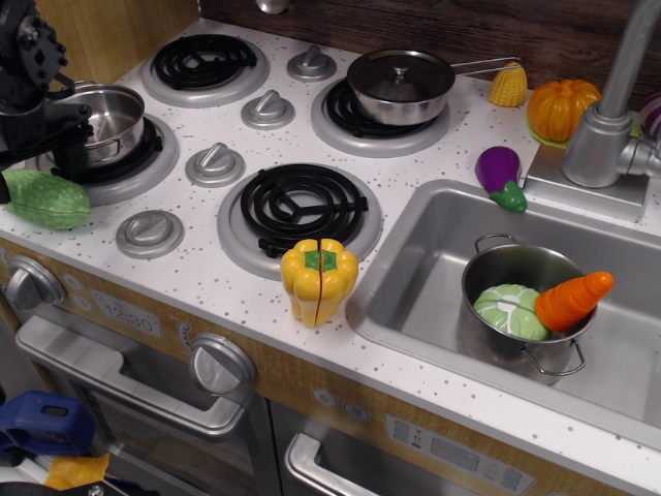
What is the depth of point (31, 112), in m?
0.396
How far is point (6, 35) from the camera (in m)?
0.331
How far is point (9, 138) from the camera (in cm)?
41.8
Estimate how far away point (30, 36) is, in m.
0.346
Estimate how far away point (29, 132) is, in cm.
42.4
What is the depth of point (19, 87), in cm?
37.6
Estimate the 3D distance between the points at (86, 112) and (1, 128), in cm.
6.6
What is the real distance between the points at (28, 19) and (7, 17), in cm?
2.1
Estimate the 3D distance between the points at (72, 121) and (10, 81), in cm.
8.1
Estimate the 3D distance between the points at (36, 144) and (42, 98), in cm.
4.7
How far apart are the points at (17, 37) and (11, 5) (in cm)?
1.9
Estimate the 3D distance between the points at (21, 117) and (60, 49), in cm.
4.9
